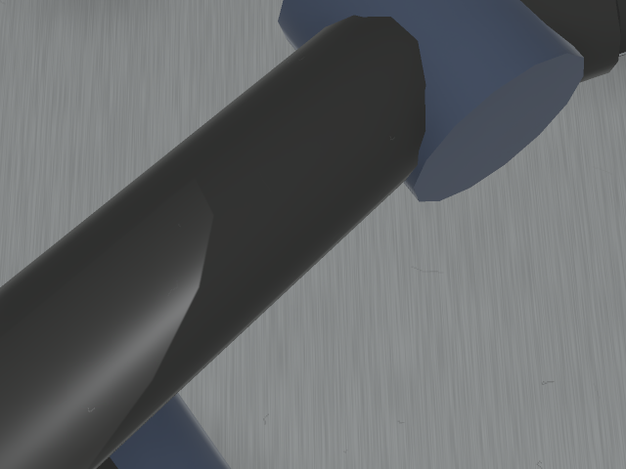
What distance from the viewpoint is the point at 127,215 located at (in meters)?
0.463

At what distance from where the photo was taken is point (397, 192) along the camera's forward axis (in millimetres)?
778

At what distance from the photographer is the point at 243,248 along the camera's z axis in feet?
1.530

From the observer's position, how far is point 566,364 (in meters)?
0.738

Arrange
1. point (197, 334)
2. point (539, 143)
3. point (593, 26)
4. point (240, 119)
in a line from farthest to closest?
point (539, 143)
point (593, 26)
point (240, 119)
point (197, 334)

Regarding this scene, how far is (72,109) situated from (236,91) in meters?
0.096

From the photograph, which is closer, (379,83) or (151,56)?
(379,83)

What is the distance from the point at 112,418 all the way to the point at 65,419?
0.019 metres

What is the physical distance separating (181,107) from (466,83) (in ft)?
1.037

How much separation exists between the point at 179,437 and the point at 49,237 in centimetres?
28.7

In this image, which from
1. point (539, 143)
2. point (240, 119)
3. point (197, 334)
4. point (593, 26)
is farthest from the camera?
point (539, 143)

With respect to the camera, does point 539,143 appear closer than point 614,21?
No

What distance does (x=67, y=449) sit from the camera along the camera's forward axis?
0.427 meters

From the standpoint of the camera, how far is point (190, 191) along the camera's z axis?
1.537ft

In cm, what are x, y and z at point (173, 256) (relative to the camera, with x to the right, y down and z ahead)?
(-4.6, 0.7, 45.4)

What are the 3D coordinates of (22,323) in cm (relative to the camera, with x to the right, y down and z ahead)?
(-9.2, 2.8, 43.1)

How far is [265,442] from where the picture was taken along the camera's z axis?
719mm

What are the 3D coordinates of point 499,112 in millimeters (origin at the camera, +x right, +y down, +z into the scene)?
(73, -48, 532)

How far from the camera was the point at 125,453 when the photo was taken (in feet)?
1.607

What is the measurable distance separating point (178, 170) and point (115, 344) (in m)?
0.072

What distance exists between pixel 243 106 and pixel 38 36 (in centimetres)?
35.4

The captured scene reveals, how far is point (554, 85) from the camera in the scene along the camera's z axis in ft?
1.795
